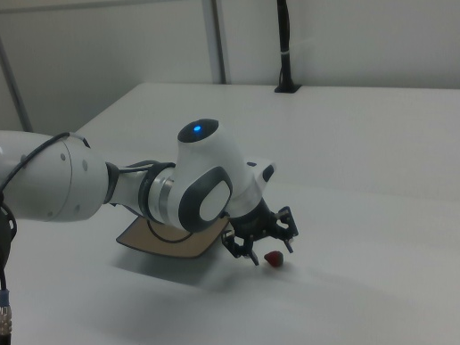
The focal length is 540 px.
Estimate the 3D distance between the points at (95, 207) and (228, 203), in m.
0.292
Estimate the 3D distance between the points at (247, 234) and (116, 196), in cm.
28.3
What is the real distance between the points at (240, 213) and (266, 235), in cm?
11.6
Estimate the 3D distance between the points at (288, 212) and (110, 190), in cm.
34.4
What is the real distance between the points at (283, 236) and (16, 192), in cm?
56.5
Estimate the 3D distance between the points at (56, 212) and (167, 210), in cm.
22.0
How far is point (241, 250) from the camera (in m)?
1.054
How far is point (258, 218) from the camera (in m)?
0.957
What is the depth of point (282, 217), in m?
1.000
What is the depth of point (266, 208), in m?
0.970
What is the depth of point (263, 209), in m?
0.960
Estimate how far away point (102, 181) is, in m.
0.687
